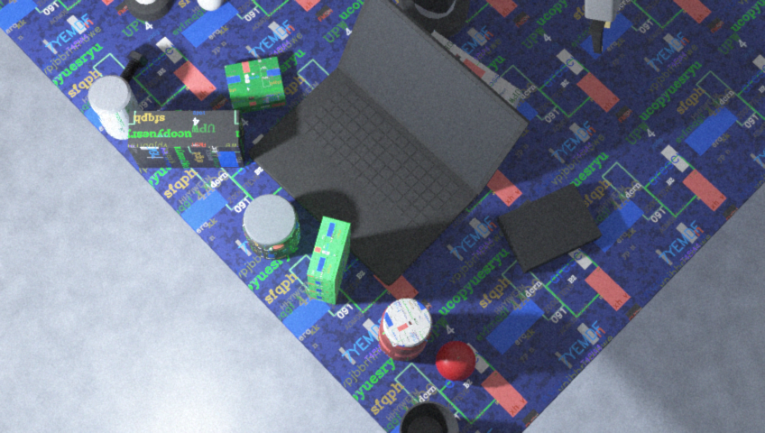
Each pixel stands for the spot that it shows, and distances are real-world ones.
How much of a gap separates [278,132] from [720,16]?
803 mm

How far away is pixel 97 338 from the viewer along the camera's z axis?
100.98 inches

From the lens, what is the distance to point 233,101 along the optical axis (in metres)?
1.72

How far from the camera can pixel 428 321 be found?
151.9 centimetres

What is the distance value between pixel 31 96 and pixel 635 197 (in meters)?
1.70

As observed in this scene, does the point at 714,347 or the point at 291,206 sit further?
the point at 714,347

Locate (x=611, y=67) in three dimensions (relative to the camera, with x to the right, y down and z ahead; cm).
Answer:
(39.4, -25.7, 179.6)

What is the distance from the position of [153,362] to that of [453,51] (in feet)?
4.14

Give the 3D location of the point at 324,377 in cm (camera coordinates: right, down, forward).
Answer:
(-14.3, 39.6, 256.1)

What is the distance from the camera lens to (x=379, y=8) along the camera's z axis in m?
1.62

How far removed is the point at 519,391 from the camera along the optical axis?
64.37 inches

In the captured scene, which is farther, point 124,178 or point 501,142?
point 124,178

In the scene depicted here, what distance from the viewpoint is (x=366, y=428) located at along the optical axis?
2.53m

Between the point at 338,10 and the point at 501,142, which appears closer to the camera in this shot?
the point at 501,142

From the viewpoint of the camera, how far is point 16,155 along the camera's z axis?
105.75 inches

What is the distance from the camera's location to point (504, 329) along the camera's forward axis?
1.66 metres

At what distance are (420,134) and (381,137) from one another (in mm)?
66
